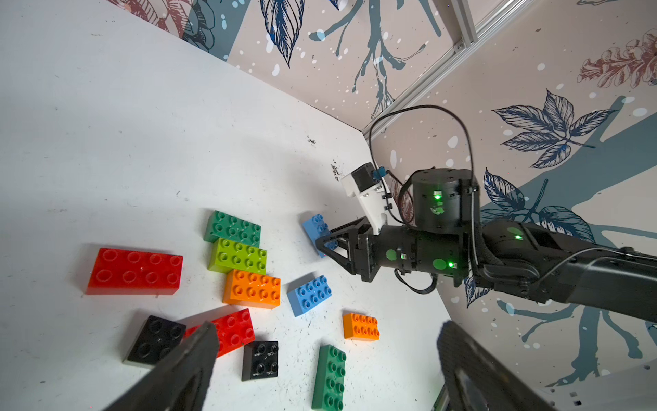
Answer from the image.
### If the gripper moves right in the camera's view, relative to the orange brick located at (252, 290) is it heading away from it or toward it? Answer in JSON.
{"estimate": "away from it"}

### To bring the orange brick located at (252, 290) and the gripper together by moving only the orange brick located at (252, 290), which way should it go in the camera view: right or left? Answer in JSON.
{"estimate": "right"}

